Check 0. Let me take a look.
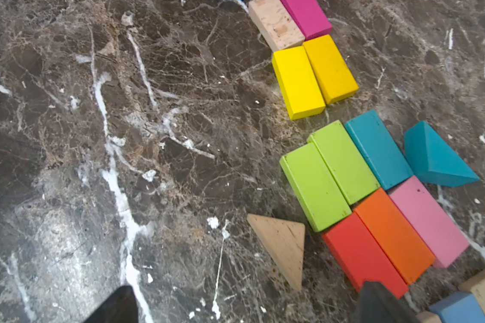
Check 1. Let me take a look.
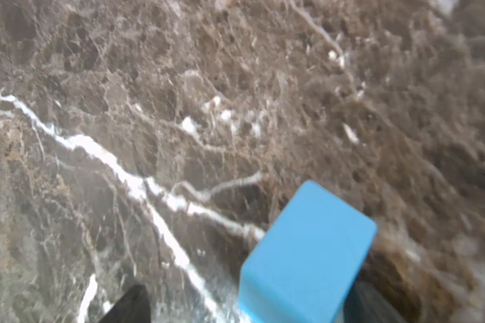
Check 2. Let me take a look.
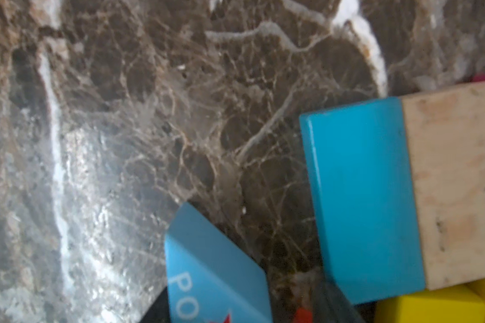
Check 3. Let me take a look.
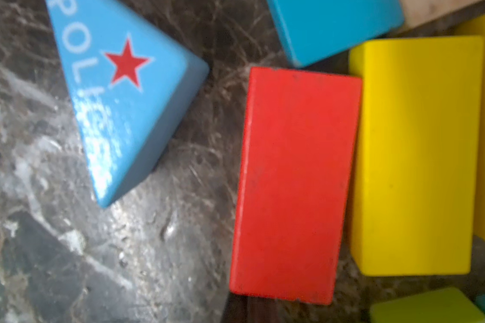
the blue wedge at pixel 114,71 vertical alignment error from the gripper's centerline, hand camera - 0.07 meters up
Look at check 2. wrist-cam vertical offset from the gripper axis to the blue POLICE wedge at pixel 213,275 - 0.02 meters up
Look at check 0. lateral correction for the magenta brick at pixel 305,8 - 0.05 meters right
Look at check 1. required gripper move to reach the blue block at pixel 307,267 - 0.02 meters right, 0.01 meters up, 0.00 meters forward
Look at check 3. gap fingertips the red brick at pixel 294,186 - 0.04 meters
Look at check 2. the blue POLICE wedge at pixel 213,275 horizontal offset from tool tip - 0.01 meters left
